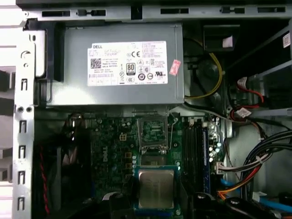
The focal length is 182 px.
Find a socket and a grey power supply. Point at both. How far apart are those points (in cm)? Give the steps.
Socket: at (153, 132), depth ≈ 31.3 cm
Grey power supply: at (121, 63), depth ≈ 17.6 cm
Offset across the image ≈ 9.1 cm
Depth offset = 31.3 - 17.6 = 13.7 cm
Total distance = √(offset across the image² + depth offset²) = √(9.1² + 13.7²) = 16.4 cm
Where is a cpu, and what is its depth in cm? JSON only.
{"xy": [155, 188], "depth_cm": 15.0}
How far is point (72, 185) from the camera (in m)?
0.201
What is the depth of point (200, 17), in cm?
16.9
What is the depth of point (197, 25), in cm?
18.2
